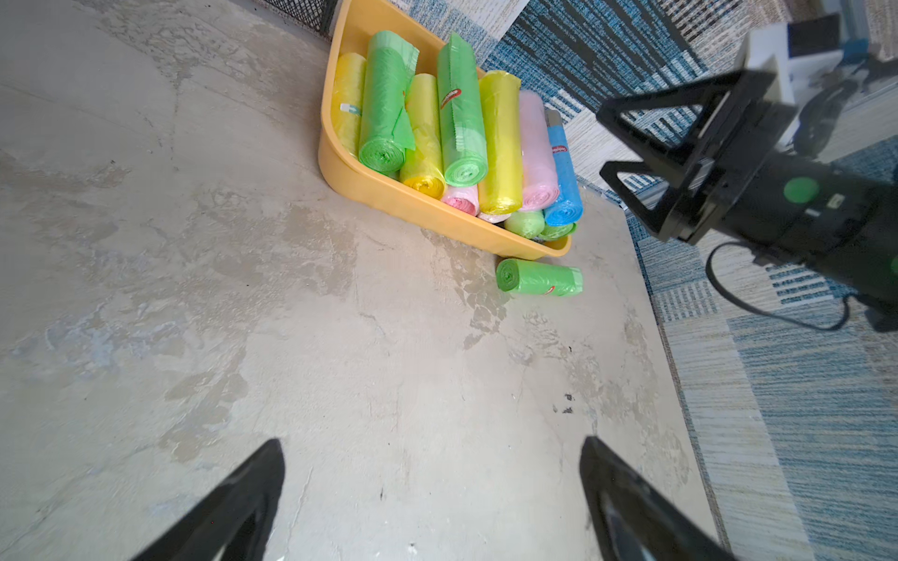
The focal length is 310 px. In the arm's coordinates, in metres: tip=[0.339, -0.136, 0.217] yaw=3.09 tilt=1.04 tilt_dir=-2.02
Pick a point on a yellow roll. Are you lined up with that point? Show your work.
Yellow roll: at (422, 168)
Going straight down, the gripper lands at: (292, 441)
Error right in the image: about 0.056 m
Error up in the image: about 0.214 m
Image right, in the arm's axes = (cos(yaw), sin(yaw)) = (cos(3.09), sin(3.09)) = (-0.999, 0.052)
Image up, in the arm's axes = (-sin(yaw), cos(yaw)) = (-0.052, -0.999)
Move = error right * image right + error up * image up = 0.056 * (-0.999, 0.052) + 0.214 * (-0.052, -0.999) = (-0.067, -0.211) m
New position = tip + move = (0.339, -0.136) + (-0.067, -0.211) = (0.272, -0.347) m
Distance to move = sqrt((-0.067)^2 + (-0.211)^2) = 0.221 m
Lined up (within 0.02 m)? 0.221 >= 0.02, so no
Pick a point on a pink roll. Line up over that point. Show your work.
Pink roll: at (540, 176)
Going straight down, the gripper lands at: (292, 441)
Error right in the image: about 0.179 m
Error up in the image: about 0.238 m
Image right, in the arm's axes = (cos(yaw), sin(yaw)) = (cos(3.09), sin(3.09)) = (-0.999, 0.052)
Image up, in the arm's axes = (-sin(yaw), cos(yaw)) = (-0.052, -0.999)
Move = error right * image right + error up * image up = 0.179 * (-0.999, 0.052) + 0.238 * (-0.052, -0.999) = (-0.191, -0.228) m
New position = tip + move = (0.339, -0.136) + (-0.191, -0.228) = (0.148, -0.364) m
Distance to move = sqrt((-0.191)^2 + (-0.228)^2) = 0.297 m
Lined up before the move (within 0.02 m)? 0.297 >= 0.02, so no
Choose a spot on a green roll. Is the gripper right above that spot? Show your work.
Green roll: at (525, 277)
Going straight down, the gripper lands at: (292, 441)
Error right in the image: about 0.237 m
Error up in the image: about 0.173 m
Image right, in the arm's axes = (cos(yaw), sin(yaw)) = (cos(3.09), sin(3.09)) = (-0.999, 0.052)
Image up, in the arm's axes = (-sin(yaw), cos(yaw)) = (-0.052, -0.999)
Move = error right * image right + error up * image up = 0.237 * (-0.999, 0.052) + 0.173 * (-0.052, -0.999) = (-0.246, -0.161) m
New position = tip + move = (0.339, -0.136) + (-0.246, -0.161) = (0.093, -0.297) m
Distance to move = sqrt((-0.246)^2 + (-0.161)^2) = 0.294 m
Lined up (within 0.02 m)? 0.294 >= 0.02, so no
